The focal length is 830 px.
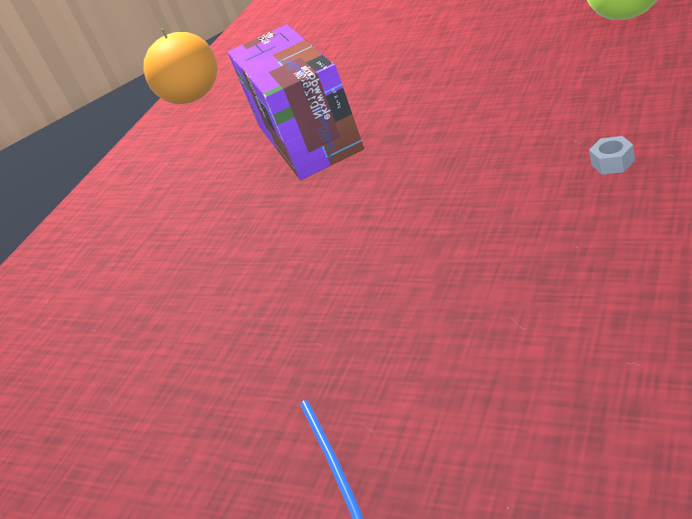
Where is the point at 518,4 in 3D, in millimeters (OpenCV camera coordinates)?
(174, -257, 842)

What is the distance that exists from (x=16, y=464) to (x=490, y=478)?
0.310m

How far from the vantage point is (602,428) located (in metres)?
0.422

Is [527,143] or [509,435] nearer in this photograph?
[509,435]

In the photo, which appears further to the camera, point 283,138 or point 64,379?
point 283,138

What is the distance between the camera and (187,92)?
873 millimetres

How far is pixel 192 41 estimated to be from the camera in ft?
2.850

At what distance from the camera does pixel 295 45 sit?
2.369 ft

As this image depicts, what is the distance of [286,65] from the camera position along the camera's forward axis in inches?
27.33

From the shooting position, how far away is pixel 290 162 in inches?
27.92

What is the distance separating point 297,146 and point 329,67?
70 mm

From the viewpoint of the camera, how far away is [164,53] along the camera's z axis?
859mm

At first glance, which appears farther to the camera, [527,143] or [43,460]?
[527,143]

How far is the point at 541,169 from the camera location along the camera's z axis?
0.611 metres

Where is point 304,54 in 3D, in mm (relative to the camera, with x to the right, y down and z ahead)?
(-35, -173, 701)

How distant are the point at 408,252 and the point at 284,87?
0.585ft

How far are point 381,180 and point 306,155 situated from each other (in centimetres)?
7.2
